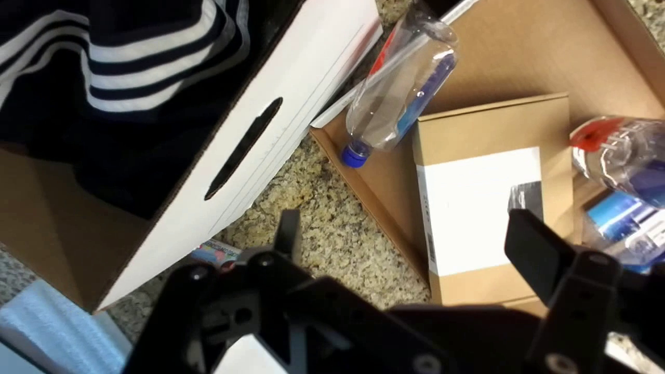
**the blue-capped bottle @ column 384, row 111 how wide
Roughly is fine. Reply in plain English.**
Looks like 7 centimeters.

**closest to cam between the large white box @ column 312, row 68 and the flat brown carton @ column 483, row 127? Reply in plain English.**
Should be the large white box.

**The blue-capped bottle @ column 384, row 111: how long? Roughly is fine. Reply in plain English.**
close to 18 centimeters

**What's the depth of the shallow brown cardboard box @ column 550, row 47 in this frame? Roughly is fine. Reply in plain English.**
The depth is 41 centimeters.

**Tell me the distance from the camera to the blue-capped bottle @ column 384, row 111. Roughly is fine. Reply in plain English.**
It's about 39 centimeters away.

